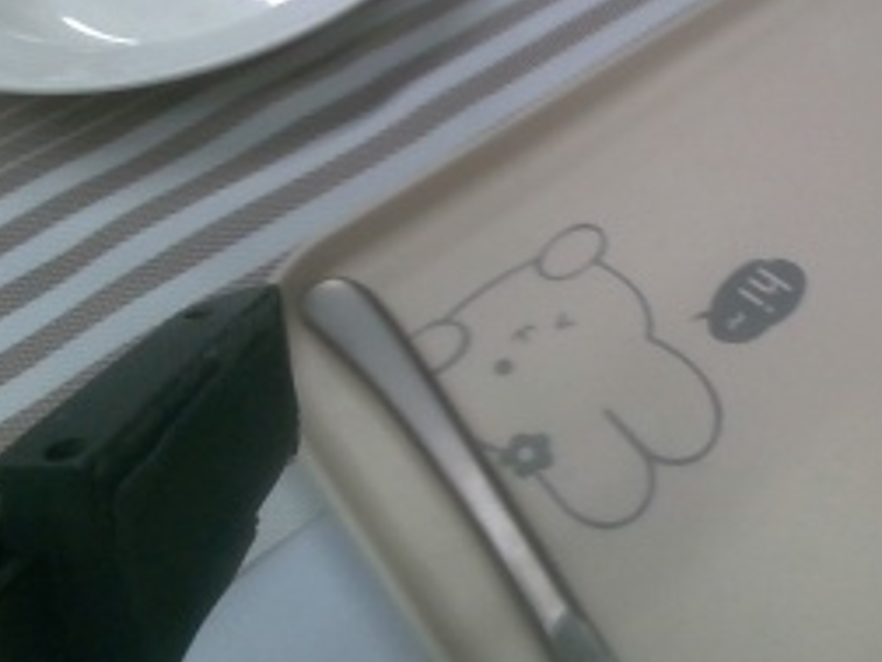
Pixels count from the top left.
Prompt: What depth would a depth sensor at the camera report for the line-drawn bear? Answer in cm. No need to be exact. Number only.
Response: 19

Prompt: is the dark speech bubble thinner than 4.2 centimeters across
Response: yes

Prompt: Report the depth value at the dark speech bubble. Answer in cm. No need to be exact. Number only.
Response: 20

